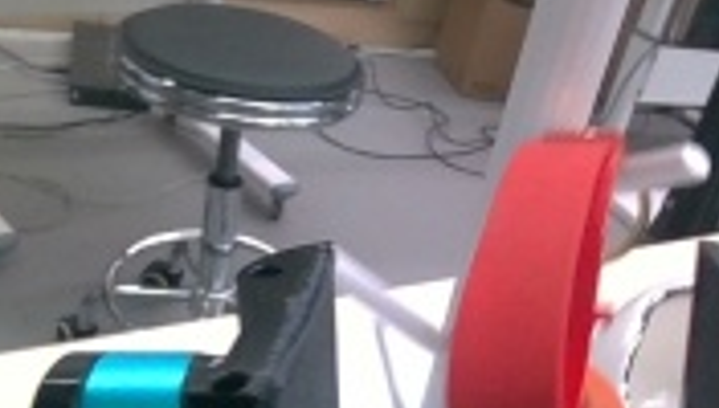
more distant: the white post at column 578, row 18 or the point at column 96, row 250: point at column 96, row 250
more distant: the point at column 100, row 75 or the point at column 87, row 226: point at column 100, row 75
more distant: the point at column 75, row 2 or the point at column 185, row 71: point at column 75, row 2
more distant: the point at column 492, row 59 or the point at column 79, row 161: point at column 492, row 59
